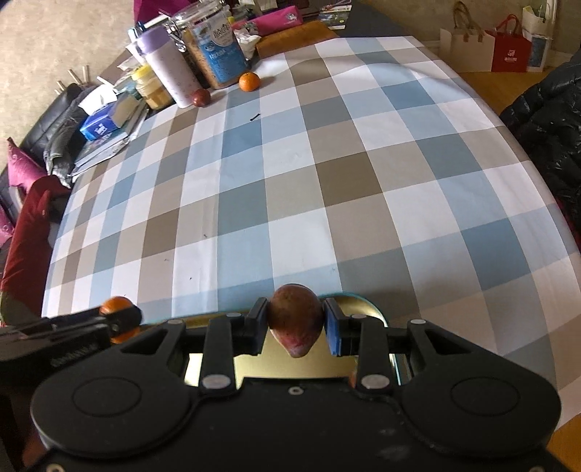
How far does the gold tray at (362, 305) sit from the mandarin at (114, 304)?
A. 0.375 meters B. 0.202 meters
B.
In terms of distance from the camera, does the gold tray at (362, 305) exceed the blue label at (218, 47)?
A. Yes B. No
B.
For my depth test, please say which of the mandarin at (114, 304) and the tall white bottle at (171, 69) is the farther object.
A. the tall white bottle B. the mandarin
A.
